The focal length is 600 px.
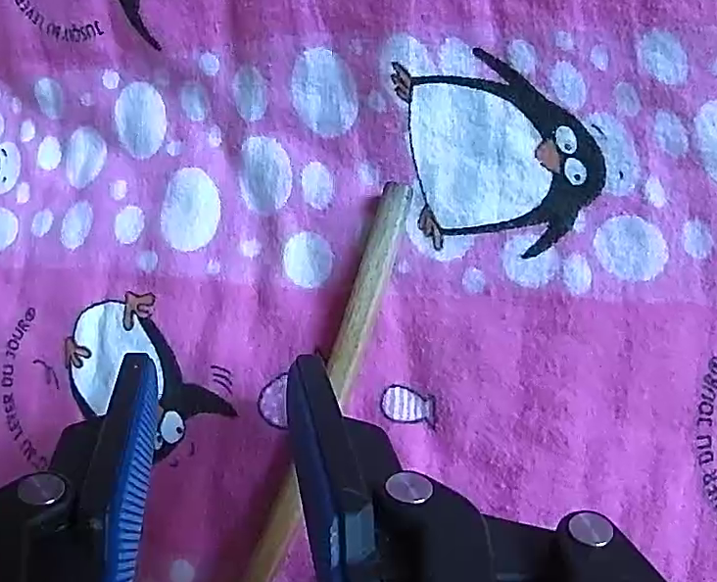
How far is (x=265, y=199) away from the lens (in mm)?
160

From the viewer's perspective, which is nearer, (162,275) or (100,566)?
(100,566)

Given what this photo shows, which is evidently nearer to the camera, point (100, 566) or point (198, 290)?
point (100, 566)

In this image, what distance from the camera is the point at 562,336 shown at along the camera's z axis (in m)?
0.14

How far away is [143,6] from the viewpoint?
16.0cm

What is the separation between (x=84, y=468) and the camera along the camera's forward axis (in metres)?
0.08

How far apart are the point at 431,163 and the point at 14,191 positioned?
136 millimetres

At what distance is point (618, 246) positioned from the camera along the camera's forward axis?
0.14m

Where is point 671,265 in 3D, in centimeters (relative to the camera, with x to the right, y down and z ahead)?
(7.9, -0.4, 13.7)

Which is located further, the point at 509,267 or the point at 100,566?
the point at 509,267

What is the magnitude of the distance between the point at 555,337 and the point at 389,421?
0.143 feet

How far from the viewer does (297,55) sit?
0.16m

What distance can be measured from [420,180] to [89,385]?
0.342 ft

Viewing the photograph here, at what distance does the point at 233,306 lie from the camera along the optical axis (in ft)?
0.51

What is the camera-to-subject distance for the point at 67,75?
0.17 metres

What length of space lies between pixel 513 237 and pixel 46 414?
134mm

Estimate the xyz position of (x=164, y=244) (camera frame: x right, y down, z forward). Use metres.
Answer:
(-0.054, -0.013, 0.162)

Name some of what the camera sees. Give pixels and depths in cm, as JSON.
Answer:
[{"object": "single chopstick", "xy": [361, 290], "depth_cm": 15.0}]
